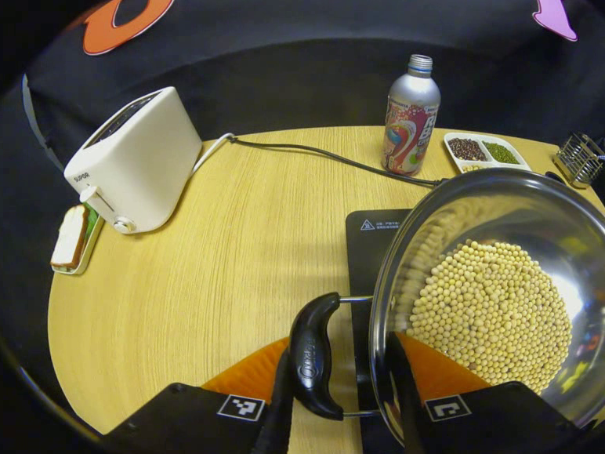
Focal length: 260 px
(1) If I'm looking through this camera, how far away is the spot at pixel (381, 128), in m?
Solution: 0.447
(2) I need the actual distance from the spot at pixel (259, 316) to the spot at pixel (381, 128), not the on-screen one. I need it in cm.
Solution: 43.4
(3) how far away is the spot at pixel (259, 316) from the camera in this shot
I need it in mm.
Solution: 263
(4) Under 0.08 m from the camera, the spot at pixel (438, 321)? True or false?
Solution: false
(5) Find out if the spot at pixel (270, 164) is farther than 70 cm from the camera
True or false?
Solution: false
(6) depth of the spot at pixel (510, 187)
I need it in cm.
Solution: 14.0
